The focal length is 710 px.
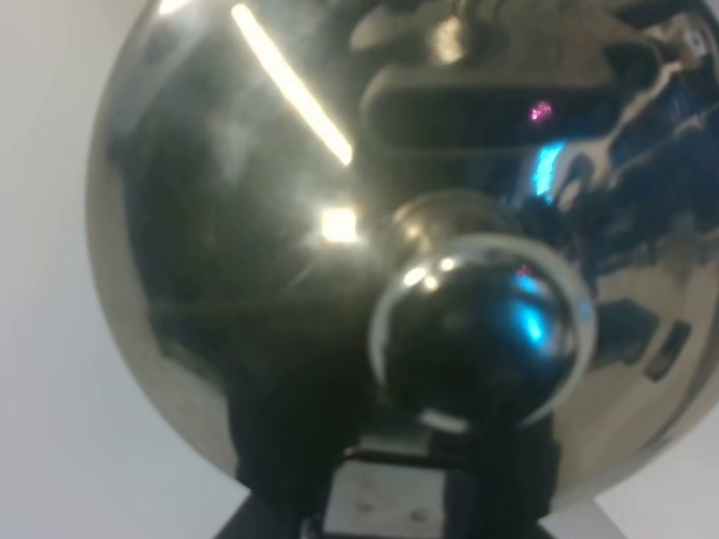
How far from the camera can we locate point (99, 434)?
0.32m

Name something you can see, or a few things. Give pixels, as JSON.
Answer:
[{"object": "stainless steel teapot", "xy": [215, 224]}, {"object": "round polished knob", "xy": [482, 328]}]

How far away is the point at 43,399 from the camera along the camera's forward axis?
0.31 metres

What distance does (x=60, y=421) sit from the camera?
315 mm

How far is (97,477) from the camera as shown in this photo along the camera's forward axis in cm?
31.7

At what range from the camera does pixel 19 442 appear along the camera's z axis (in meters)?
0.31

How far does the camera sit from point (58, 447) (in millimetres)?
315

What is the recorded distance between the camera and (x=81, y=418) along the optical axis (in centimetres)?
31.6
